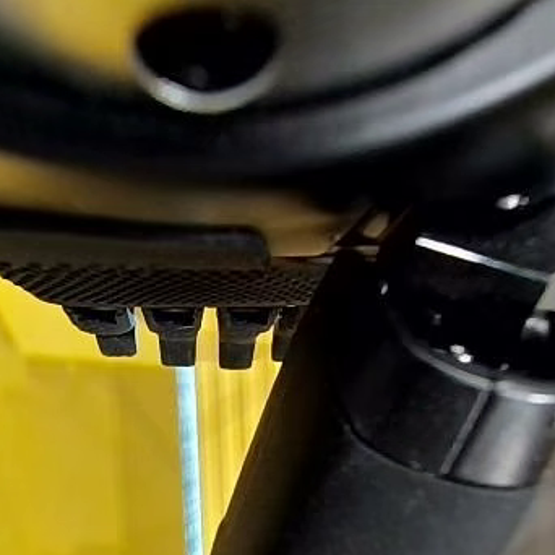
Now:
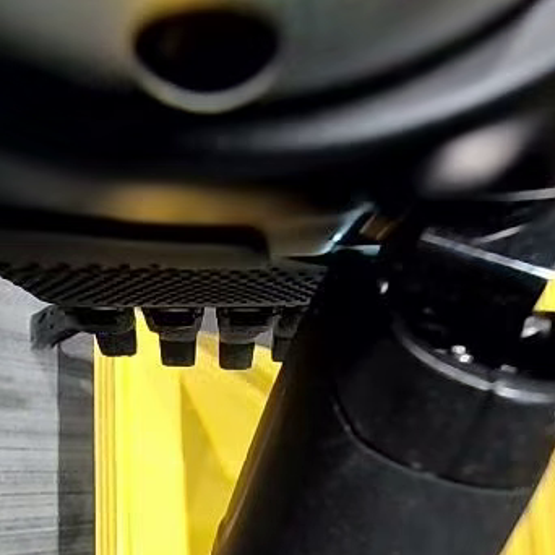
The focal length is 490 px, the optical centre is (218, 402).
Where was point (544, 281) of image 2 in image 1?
on the gripper
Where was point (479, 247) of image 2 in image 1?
on the gripper
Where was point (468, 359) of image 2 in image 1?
on the gripper
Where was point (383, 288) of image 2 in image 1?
on the gripper
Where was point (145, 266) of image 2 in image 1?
on the gripper
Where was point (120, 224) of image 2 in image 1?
on the gripper
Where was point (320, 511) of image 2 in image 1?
on the gripper
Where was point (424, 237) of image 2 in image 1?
on the gripper
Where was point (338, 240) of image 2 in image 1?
on the gripper
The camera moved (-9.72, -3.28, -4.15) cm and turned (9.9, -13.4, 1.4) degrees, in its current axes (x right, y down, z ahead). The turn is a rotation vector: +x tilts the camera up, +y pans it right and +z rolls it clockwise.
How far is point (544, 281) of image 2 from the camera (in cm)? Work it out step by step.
Match in image 1: it moves with the camera, so can't triangulate
Depth by eye ~ 5.7 cm
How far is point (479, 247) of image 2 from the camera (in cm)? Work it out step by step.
Match in image 1: it moves with the camera, so can't triangulate
Depth by eye ~ 5.7 cm
